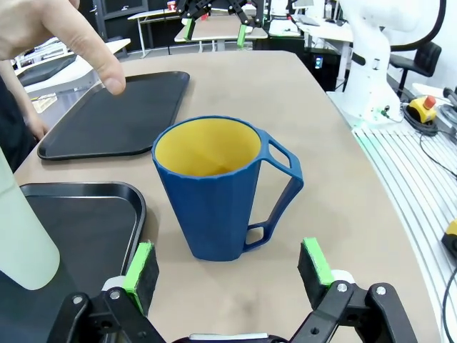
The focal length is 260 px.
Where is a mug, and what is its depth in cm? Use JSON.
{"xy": [215, 194], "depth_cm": 16.1}
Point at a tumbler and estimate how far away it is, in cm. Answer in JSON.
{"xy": [21, 244], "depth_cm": 17.3}
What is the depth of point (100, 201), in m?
0.30
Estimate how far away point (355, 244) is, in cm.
23.9
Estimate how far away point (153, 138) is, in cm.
39.5
